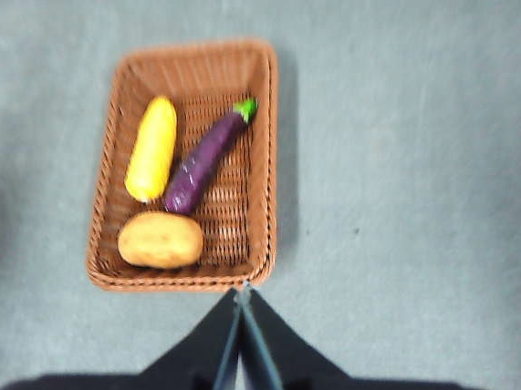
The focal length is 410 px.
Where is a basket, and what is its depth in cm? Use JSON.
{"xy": [203, 77], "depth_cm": 50.0}
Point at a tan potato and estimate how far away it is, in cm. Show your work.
Location: (162, 241)
Edge pixels: (119, 235), (201, 245)
Apparent size = sqrt((201 - 119)**2 + (245 - 235)**2) = 83 px
Actual size ~ 8.3 cm
Depth = focal length * actual size / apparent size = 410 * 8.3 / 83 = 41.0 cm
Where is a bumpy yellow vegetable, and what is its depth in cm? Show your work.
Location: (151, 159)
Edge pixels: (135, 144), (172, 154)
Apparent size = sqrt((172 - 135)**2 + (154 - 144)**2) = 38 px
Actual size ~ 4.2 cm
Depth = focal length * actual size / apparent size = 410 * 4.2 / 38 = 45.3 cm
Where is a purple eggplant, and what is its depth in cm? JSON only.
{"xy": [189, 182], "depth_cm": 43.3}
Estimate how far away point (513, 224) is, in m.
0.43
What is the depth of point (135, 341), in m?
0.44
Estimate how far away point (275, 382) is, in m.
0.08
